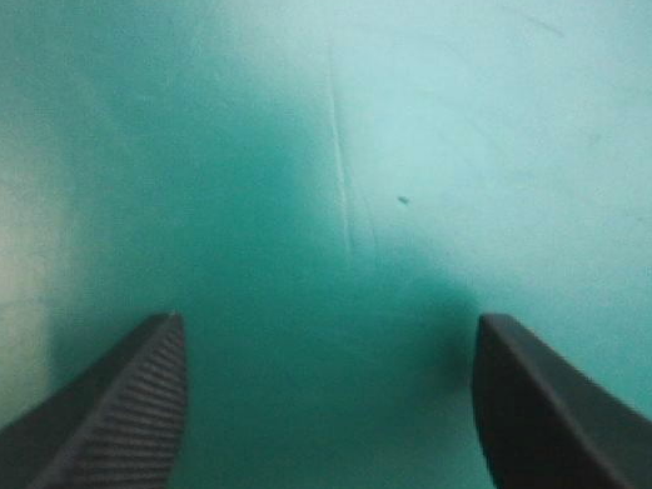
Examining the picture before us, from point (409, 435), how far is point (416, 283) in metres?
0.033

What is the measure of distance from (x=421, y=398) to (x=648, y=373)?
1.97 inches

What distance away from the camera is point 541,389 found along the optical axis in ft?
0.296

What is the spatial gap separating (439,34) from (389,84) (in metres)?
0.014

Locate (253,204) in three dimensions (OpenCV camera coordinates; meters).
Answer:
(-0.015, -0.008, 0.125)

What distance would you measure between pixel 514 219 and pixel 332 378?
51 millimetres

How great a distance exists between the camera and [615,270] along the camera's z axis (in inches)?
5.23

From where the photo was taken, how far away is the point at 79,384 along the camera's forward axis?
0.091 m

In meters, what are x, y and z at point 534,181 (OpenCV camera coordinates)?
(0.043, -0.013, 0.128)

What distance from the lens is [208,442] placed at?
13.4cm

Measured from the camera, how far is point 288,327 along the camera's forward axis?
0.130 metres

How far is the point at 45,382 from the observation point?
129 mm

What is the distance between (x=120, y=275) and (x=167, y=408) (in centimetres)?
3.1

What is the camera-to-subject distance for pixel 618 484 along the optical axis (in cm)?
6.8

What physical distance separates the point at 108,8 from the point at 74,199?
3.8 centimetres

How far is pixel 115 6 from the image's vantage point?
0.380ft

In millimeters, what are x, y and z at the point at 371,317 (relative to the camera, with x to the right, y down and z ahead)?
(9, 15, 131)

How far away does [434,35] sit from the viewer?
0.121m
